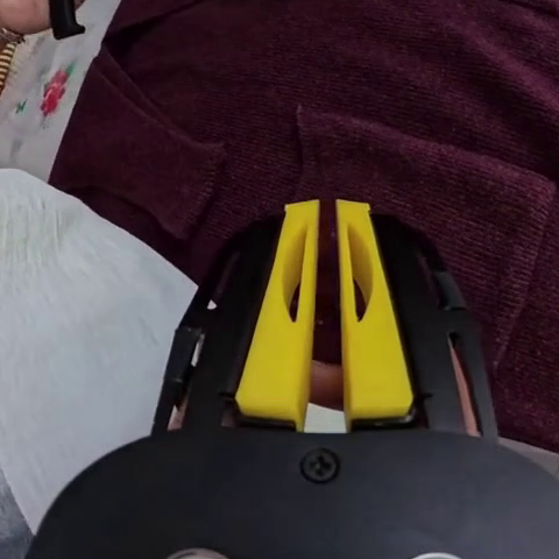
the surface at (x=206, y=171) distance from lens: 0.28 m
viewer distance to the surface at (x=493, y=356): 0.20 m
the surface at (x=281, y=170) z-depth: 0.26 m
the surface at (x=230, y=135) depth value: 0.27 m
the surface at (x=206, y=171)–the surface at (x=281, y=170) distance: 0.07 m
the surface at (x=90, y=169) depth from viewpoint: 0.35 m
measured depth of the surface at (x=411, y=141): 0.21 m
